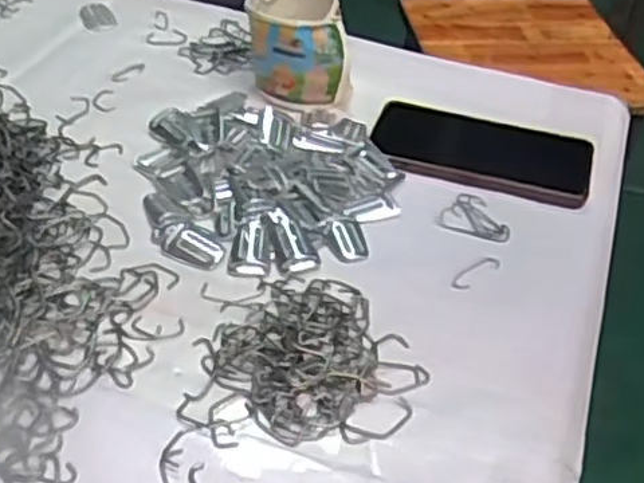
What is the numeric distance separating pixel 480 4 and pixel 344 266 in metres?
0.790

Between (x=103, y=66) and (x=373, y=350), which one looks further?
(x=103, y=66)

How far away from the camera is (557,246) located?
1.869ft

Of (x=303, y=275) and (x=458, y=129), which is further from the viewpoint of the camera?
(x=458, y=129)

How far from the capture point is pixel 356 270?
0.531 meters

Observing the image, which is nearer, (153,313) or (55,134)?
(153,313)

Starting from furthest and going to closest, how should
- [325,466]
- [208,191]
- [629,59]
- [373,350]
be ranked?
[629,59] > [208,191] > [373,350] > [325,466]

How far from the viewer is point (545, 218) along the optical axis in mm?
592

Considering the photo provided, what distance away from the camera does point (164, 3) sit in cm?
79.6

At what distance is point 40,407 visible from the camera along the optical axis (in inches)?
17.27

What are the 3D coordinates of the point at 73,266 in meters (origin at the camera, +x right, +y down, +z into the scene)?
(-0.161, 0.016, 0.523)

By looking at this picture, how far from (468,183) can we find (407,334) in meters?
0.160

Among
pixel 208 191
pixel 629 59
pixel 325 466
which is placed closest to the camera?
pixel 325 466

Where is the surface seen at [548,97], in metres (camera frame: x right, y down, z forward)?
(0.192, -0.122, 0.697)

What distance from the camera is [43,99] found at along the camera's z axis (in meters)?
0.661

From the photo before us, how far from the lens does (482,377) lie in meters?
0.475

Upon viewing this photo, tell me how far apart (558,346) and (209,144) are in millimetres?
295

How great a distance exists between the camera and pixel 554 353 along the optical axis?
493 millimetres

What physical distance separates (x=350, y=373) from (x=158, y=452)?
4.57 inches

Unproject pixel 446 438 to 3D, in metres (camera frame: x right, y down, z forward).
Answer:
(0.068, 0.107, 0.441)

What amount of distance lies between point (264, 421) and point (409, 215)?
0.686ft

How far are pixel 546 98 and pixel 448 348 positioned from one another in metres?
0.298

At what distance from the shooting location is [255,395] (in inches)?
17.76
